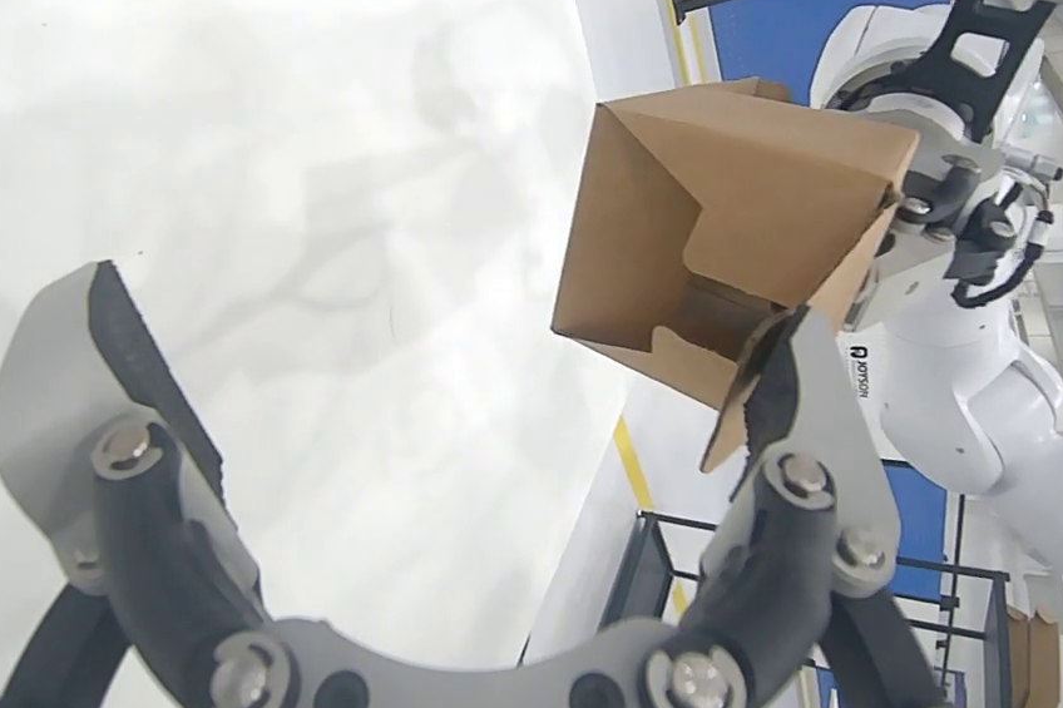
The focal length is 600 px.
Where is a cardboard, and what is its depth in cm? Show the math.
Location: (727, 202)
Opposite edges: (579, 189), (860, 285)
Apparent size = √((860 - 579)² + (285 - 189)²) = 297 px
Actual size ≈ 8.1 cm
Distance from the camera = focal length × actual size / apparent size = 600 × 8.1 / 297 = 16.4 cm
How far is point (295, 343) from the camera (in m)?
0.274
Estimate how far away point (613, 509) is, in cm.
213.5
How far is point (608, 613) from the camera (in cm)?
205.0
